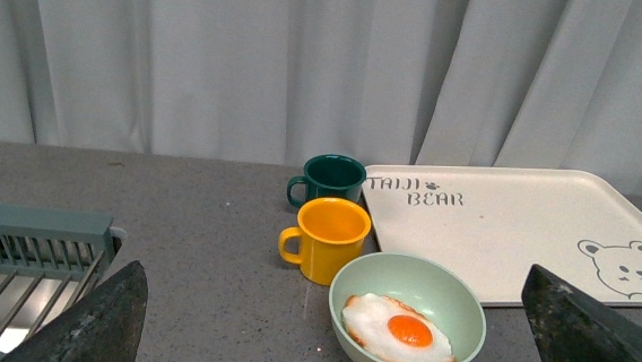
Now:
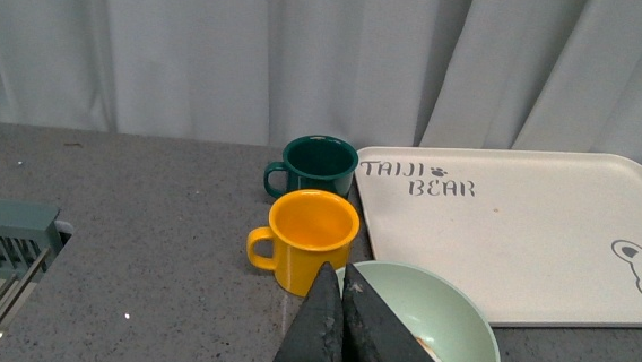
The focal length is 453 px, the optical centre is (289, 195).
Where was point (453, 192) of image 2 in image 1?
[445, 202]
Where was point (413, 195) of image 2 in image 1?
[411, 204]
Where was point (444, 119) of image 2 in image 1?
[436, 141]
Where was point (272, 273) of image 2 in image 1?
[299, 266]
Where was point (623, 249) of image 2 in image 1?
[587, 247]
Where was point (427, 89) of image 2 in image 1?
[421, 116]
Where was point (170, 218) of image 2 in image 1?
[207, 225]
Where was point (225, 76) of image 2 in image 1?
[250, 105]
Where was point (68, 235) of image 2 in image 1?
[119, 240]
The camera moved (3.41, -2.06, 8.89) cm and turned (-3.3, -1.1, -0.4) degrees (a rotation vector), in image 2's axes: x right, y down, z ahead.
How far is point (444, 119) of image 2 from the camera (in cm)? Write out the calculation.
Same point in image 1: (436, 141)
Lens distortion: small
Corrected for the turn = (436, 141) rotated by (3.3, 1.1, 0.4) degrees = (447, 115)
Disparity in y = 115 − 119 = -4 px, too small to triangulate
Depth by eye ≈ 56.0 cm
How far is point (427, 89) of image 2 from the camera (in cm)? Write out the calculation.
Same point in image 1: (421, 116)
Lens distortion: small
Corrected for the turn = (421, 116) rotated by (3.3, 1.1, 0.4) degrees = (433, 89)
Disparity in x = 433 − 427 = 6 px, too small to triangulate
Depth by eye ≈ 54.8 cm
